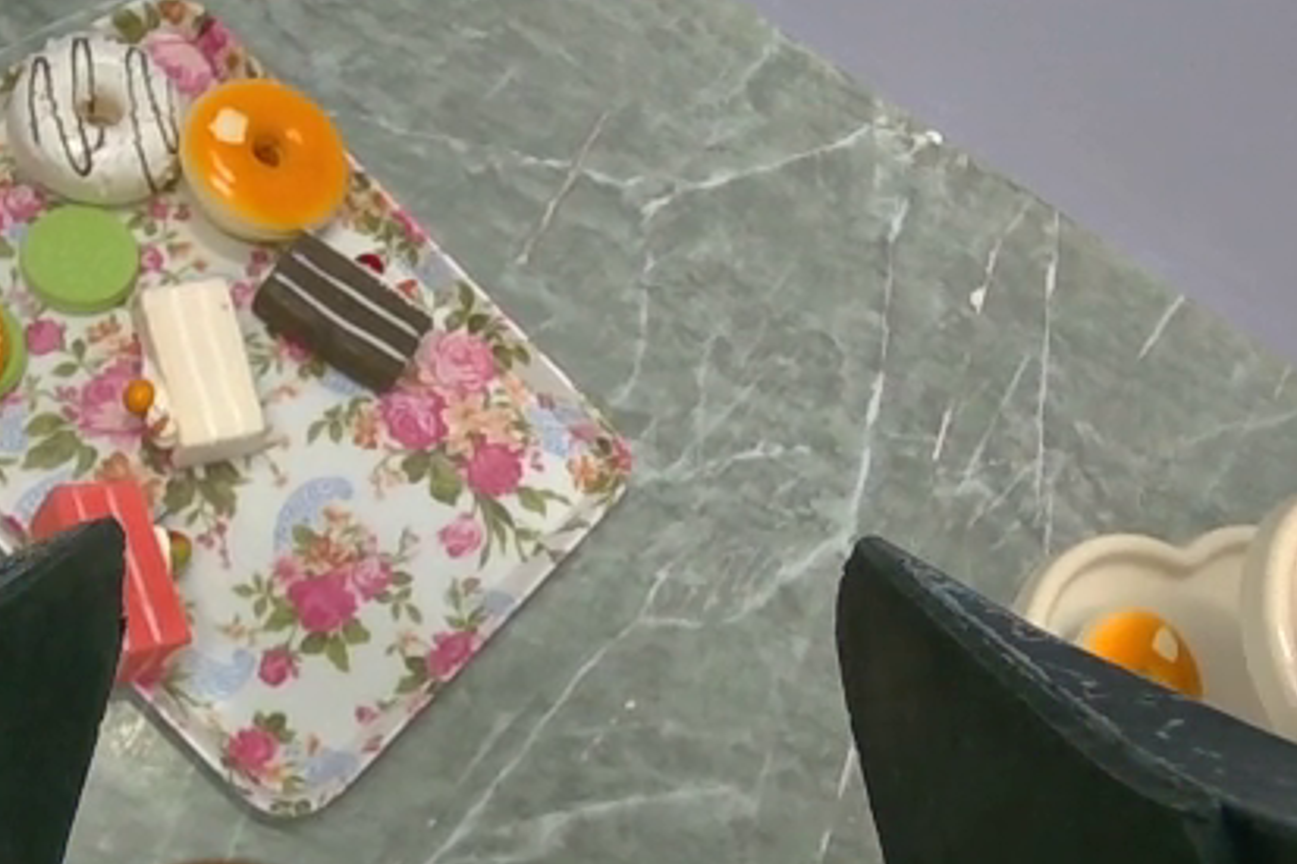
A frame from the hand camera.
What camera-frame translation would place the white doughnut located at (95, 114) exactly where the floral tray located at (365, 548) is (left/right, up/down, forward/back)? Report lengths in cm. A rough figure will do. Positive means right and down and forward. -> +11, +17, -1
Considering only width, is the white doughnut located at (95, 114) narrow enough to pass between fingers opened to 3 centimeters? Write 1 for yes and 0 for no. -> 0
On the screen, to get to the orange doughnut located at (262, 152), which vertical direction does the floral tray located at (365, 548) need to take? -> up
